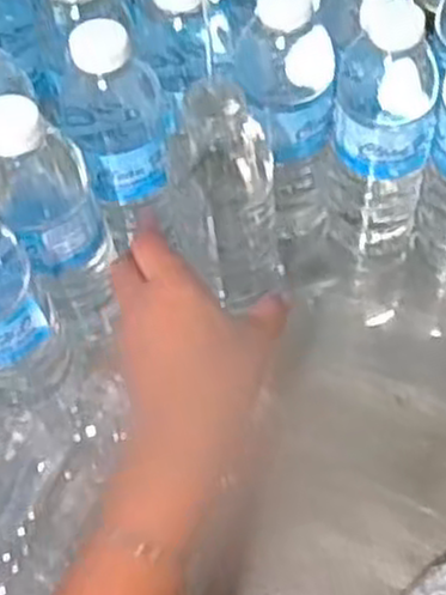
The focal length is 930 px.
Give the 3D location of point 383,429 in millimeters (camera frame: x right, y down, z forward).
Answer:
(102, 83, 587)

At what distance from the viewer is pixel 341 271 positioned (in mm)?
677

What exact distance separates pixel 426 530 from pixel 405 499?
22 mm

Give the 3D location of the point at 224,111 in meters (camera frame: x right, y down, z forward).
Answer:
(0.001, -0.097, 0.485)

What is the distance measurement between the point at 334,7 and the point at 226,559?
0.334m

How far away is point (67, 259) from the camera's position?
1.769 feet

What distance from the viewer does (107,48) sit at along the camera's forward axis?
0.500 metres

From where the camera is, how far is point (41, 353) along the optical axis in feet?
1.778

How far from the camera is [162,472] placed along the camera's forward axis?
1.414 feet

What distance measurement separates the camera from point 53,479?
0.593 metres

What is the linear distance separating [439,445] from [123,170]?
10.13 inches

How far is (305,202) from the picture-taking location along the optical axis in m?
0.668

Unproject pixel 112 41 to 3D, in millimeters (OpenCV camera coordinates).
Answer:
(-58, -137, 499)

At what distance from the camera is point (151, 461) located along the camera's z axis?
0.435 metres

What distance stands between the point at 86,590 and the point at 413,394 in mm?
278

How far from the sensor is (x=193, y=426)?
1.457 ft
